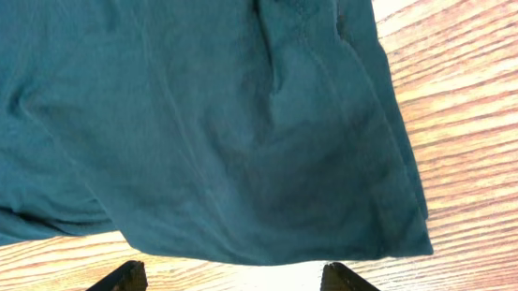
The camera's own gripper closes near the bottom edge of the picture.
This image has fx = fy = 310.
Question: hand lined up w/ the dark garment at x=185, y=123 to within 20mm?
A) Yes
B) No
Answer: B

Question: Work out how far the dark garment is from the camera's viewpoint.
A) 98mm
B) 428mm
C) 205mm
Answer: C

